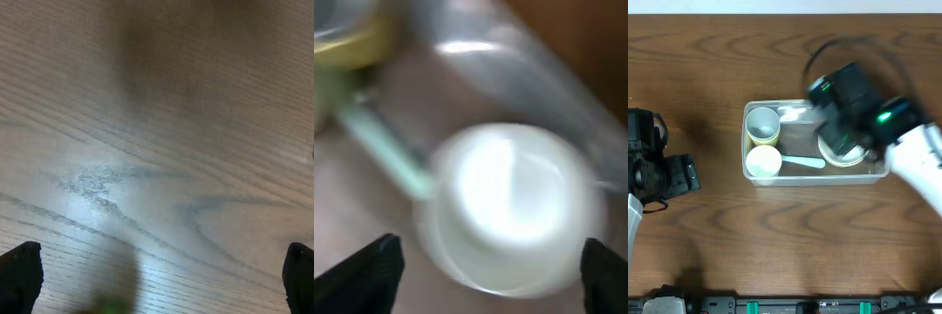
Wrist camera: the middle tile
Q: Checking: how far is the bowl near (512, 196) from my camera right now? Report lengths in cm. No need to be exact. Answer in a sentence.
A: The bowl near (512, 196) has a depth from the camera of 21 cm.
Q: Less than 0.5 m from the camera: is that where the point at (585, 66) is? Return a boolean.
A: true
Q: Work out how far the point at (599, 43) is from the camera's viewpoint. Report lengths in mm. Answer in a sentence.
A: Seen from the camera, the point at (599, 43) lies at a depth of 278 mm.
